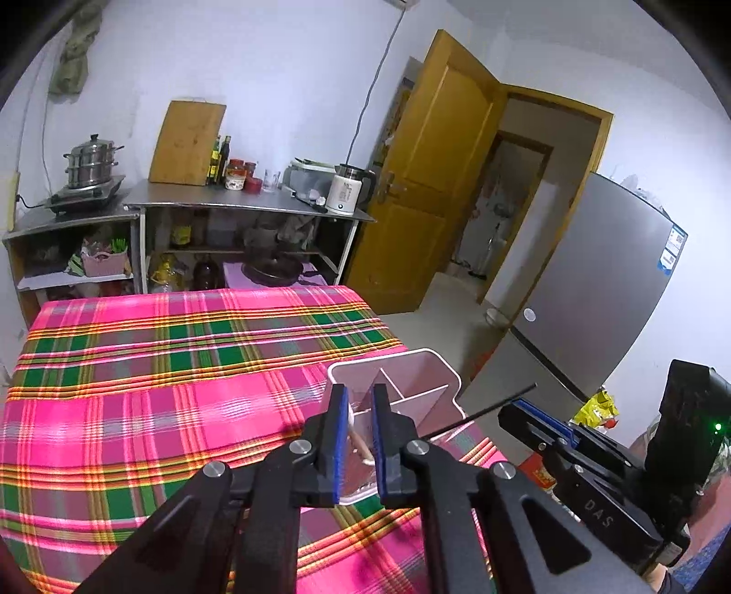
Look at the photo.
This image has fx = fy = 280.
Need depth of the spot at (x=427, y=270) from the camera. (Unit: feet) 6.9 ft.
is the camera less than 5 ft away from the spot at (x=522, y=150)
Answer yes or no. No.
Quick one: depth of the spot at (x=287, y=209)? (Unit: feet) 3.7 ft.
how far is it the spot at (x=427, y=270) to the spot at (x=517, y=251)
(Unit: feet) 4.4 ft.
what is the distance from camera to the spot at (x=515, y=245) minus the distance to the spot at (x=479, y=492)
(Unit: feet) 8.5 ft.
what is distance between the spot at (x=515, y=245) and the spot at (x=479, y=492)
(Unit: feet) 10.4 ft.
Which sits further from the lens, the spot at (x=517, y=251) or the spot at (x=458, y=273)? The spot at (x=458, y=273).
